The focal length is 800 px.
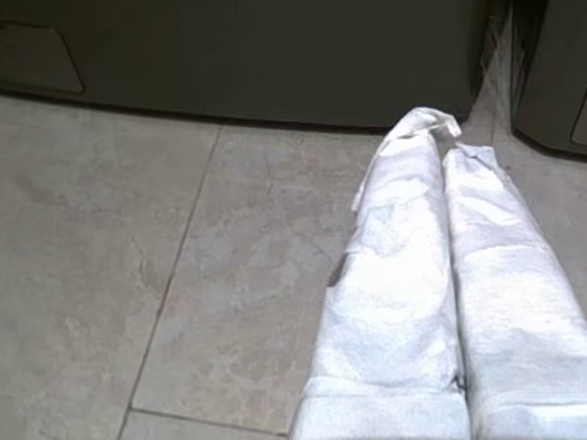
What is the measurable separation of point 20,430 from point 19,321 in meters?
0.124

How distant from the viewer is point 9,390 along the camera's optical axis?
86.9 cm

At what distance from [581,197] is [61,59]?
2.109 feet

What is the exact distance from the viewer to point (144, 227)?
96.3cm

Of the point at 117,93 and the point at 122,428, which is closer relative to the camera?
the point at 122,428

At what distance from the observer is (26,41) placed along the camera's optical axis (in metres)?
0.943

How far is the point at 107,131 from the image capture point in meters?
1.040

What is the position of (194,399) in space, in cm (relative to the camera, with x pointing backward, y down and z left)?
(-85.0, 18.8, 10.3)

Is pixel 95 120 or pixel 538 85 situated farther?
pixel 95 120

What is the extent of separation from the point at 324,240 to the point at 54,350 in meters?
0.319

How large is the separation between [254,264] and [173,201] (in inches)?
5.28

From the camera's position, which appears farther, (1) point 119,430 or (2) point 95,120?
(2) point 95,120

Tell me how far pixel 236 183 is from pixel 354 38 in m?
0.239

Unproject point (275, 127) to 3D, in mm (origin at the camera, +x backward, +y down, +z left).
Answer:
(-1028, -119, 22)

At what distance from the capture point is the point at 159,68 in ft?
3.109

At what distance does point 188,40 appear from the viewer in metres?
0.896

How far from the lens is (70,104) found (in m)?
1.064

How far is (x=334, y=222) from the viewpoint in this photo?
0.947 metres

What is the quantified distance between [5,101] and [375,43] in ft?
1.668

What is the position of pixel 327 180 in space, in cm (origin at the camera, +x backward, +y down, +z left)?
(-98.0, -4.9, -4.2)

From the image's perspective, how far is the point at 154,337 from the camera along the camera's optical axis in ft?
2.917
